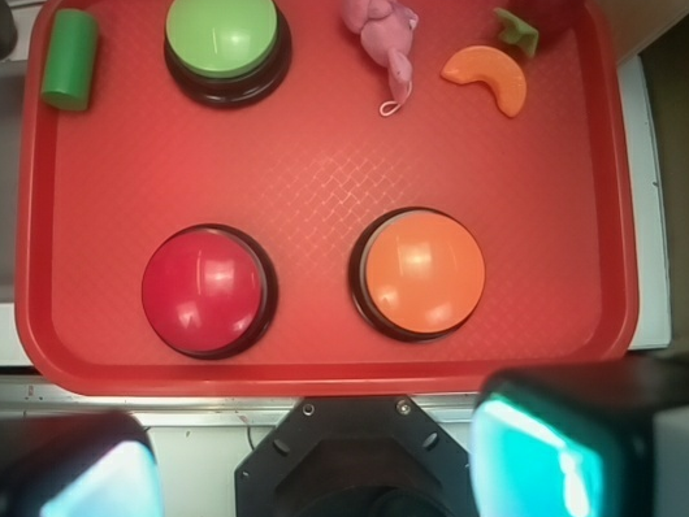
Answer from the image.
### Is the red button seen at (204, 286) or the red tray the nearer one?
That's the red button.

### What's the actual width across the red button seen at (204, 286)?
It measures about 7.3 centimeters.

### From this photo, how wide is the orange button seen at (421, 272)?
Just about 7.0 centimeters.

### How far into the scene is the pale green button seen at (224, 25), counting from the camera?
It's about 25.7 centimeters away.

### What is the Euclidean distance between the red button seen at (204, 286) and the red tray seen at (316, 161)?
About 11.2 centimeters, straight-line.

